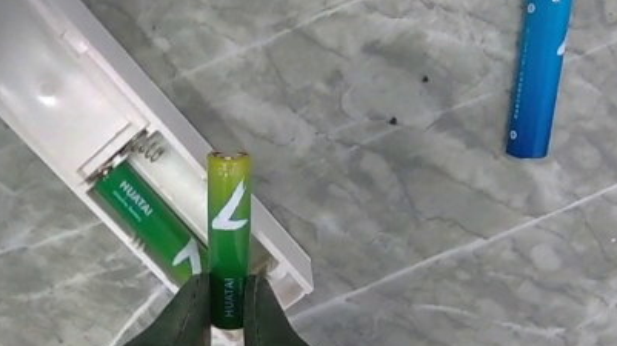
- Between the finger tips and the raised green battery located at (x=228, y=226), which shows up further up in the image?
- The raised green battery located at (x=228, y=226).
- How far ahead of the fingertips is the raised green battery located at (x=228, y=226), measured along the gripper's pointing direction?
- Roughly 0.6 centimeters.
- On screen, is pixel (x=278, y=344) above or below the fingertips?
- Below.
